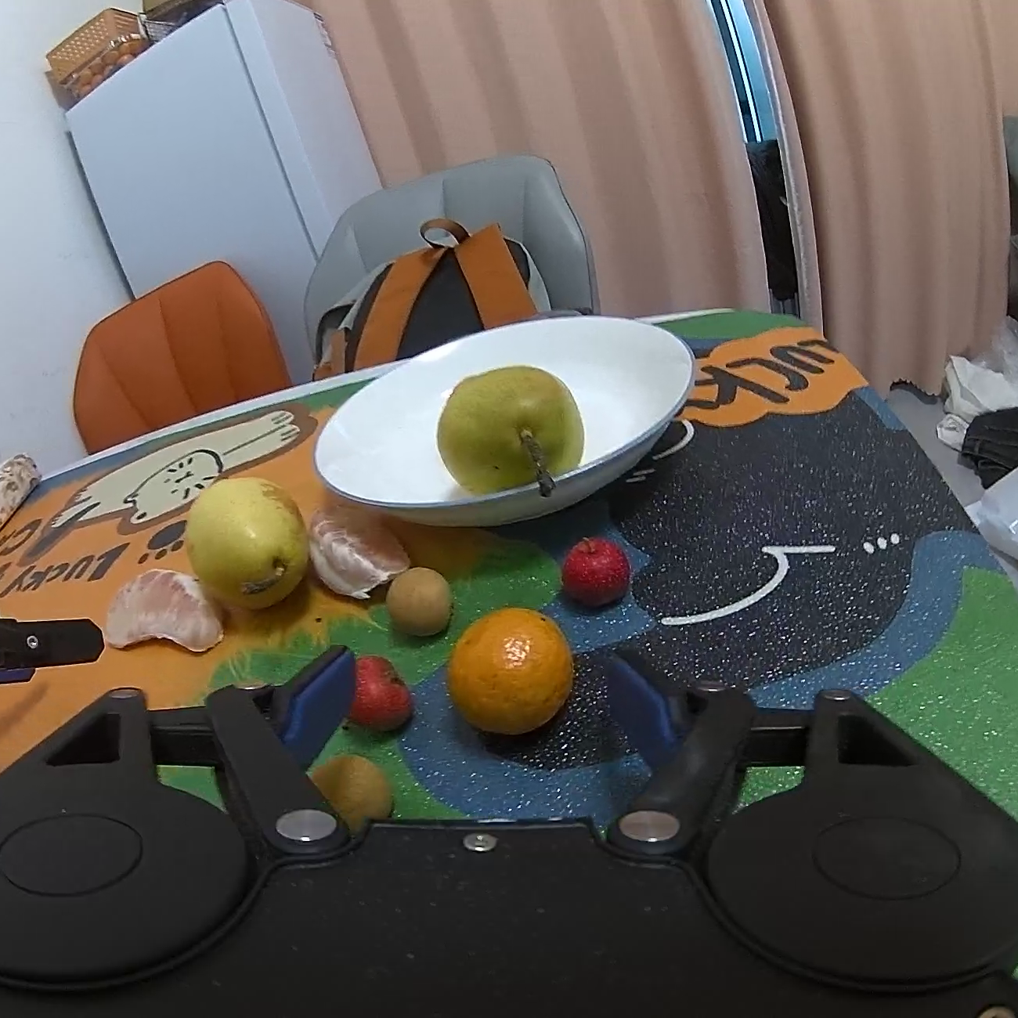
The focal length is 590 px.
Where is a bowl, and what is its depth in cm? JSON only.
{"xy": [626, 373], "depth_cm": 31.9}
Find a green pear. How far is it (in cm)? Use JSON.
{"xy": [508, 429], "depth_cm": 21.3}
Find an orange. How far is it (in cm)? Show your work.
Position in the image: (508, 673)
Endpoints: (510, 608), (510, 734)
Size in the image = 734 − 608 = 126 px
True size ≈ 3.8 cm
Distance = focal length × true size / size in the image = 590 × 3.8 / 126 = 17.8 cm
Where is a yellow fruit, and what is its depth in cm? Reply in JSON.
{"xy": [247, 546], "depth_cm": 23.2}
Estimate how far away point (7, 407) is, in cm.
82.3
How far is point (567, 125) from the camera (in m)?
1.20
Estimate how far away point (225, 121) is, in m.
0.88
